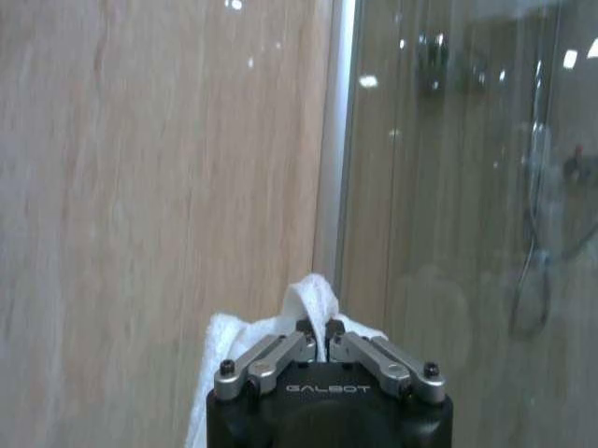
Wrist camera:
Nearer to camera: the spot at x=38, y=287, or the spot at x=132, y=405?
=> The spot at x=38, y=287
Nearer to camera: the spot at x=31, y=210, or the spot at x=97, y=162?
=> The spot at x=31, y=210
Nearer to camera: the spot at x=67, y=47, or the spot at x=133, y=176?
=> The spot at x=67, y=47
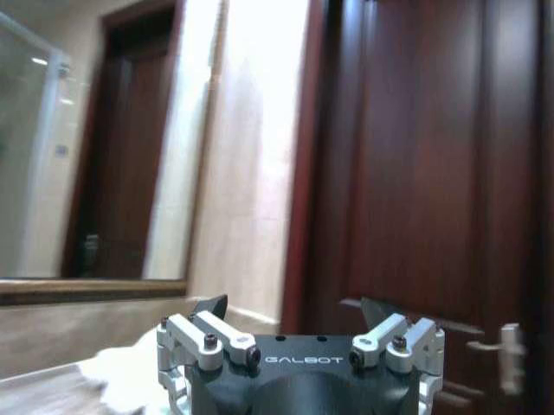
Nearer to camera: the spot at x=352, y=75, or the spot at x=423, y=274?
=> The spot at x=423, y=274
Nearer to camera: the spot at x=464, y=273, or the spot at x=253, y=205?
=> The spot at x=464, y=273
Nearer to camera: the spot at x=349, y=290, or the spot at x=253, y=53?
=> The spot at x=349, y=290
